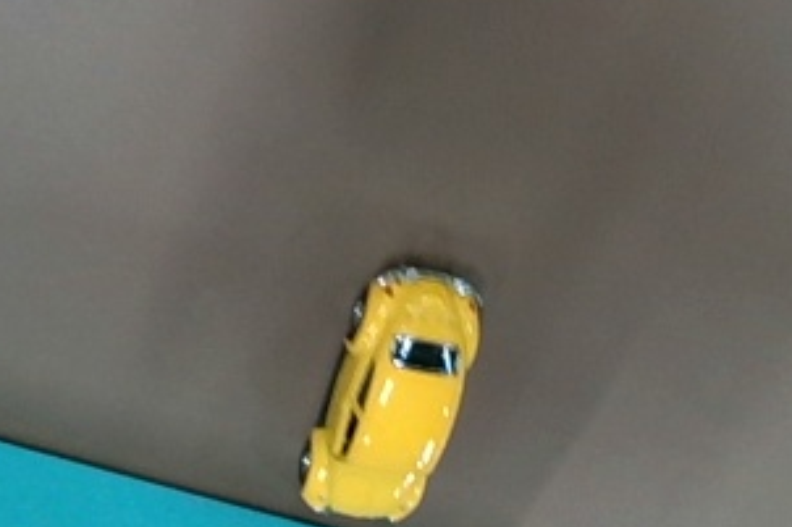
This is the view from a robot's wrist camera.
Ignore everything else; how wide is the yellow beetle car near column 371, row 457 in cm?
Around 4.7 centimetres.
